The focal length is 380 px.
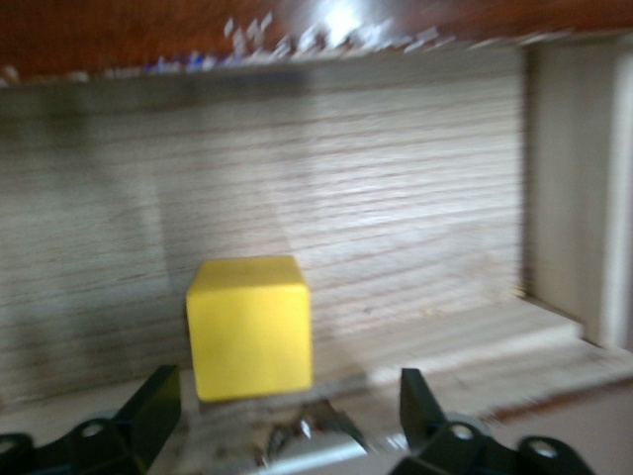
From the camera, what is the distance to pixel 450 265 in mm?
220

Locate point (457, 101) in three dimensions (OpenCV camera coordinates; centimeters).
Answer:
(7.3, -7.3, 20.1)

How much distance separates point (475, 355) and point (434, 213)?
7.7 centimetres

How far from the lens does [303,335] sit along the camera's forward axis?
0.521 ft

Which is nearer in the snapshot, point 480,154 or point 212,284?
point 212,284

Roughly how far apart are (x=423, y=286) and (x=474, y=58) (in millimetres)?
124

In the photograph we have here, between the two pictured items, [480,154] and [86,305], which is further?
[480,154]

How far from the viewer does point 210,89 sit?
17.8cm

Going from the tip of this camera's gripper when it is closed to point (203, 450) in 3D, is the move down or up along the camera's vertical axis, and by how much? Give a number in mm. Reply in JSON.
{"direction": "down", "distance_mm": 27}

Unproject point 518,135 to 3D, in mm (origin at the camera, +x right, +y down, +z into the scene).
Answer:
(111, -58, 211)

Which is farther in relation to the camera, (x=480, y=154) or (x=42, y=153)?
(x=480, y=154)

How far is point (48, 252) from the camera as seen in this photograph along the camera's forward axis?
180 millimetres

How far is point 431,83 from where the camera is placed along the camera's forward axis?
0.196 m

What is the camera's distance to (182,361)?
203mm

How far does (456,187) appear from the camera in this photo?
211 millimetres

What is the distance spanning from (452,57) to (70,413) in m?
0.259

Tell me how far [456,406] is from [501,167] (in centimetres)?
13.0

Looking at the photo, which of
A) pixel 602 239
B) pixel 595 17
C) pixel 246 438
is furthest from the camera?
pixel 602 239

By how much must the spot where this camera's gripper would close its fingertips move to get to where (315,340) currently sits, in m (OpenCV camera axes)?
(0.009, -0.003, 0.049)

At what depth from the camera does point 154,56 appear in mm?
96

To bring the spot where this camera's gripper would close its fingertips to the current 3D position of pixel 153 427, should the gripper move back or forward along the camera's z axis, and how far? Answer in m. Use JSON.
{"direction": "back", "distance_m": 0.038}

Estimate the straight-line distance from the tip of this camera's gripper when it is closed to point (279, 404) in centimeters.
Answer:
2.1

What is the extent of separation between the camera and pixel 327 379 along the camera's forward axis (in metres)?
0.186

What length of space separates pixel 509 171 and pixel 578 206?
0.127ft

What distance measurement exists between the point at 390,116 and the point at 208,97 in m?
0.090

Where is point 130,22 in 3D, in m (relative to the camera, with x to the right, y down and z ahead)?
(-0.047, -0.054, 0.094)

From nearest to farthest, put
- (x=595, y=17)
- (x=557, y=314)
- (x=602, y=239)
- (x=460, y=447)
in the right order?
(x=460, y=447)
(x=595, y=17)
(x=602, y=239)
(x=557, y=314)
